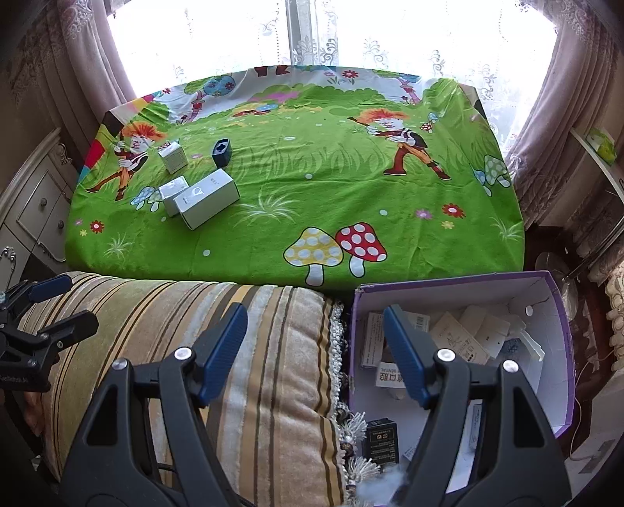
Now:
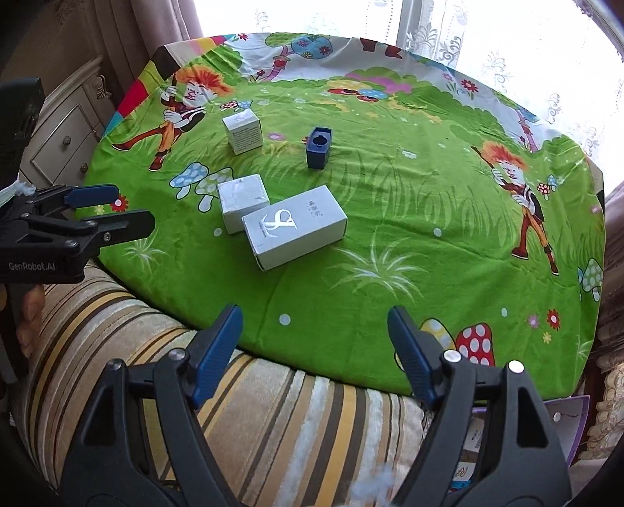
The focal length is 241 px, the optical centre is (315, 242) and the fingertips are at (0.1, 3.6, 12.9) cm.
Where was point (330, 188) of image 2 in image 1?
[231, 174]
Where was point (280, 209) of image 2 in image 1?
[194, 188]
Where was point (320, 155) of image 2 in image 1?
[221, 155]
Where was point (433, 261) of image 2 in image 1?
[306, 193]
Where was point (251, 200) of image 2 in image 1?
[178, 189]
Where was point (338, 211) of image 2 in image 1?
[229, 178]
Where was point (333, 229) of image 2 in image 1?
[227, 190]
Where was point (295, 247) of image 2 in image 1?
[205, 205]
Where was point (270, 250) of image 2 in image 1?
[189, 209]
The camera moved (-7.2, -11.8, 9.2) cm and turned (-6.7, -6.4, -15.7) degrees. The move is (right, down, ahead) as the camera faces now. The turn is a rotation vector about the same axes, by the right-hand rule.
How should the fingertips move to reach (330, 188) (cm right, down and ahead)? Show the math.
Same point in image 1: (231, 174)
Lens distortion: too large to triangulate
Estimated depth ≈ 26.2 cm
Right of the camera = (x − centre x) × depth / focal length = (330 − 315) × 26.2 / 241 = 1.6 cm
Down from the camera = (y − centre y) × depth / focal length = (188 − 242) × 26.2 / 241 = -5.9 cm
Offset = (right, down, depth) − fingertips = (1.6, -5.9, 26.2) − (0.1, 3.6, 12.9) = (1.5, -9.5, 13.3) cm
Between the fingers? no
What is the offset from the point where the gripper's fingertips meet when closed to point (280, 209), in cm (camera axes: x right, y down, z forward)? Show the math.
Same point in image 1: (194, 188)
Lens distortion: too large to triangulate
Estimated depth ≈ 20.5 cm
Right of the camera ≈ -3.1 cm
Down from the camera ≈ -2.9 cm
Offset = (right, down, depth) − fingertips = (-3.1, -2.9, 20.5) − (0.1, 3.6, 12.9) = (-3.2, -6.5, 7.6) cm
Between the fingers? no
